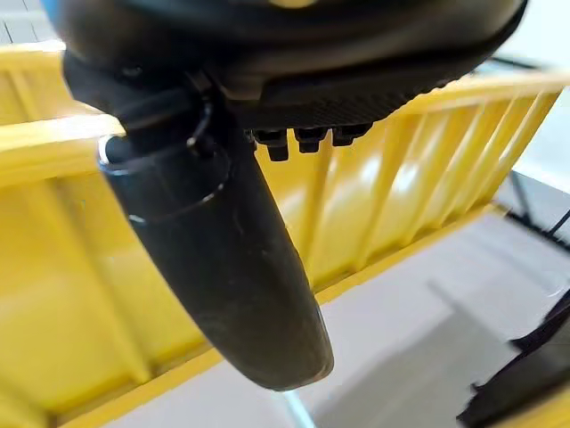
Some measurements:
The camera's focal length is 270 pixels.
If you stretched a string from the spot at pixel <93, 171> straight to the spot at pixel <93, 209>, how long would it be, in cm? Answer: 2.1 centimetres.
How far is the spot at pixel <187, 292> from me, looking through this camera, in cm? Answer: 6.3 centimetres.
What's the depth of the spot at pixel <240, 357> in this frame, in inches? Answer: 3.1 inches.
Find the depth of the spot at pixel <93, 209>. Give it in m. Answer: 0.134 metres.
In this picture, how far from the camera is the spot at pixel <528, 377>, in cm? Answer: 15.9 centimetres.
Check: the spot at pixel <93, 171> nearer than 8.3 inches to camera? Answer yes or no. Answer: Yes.
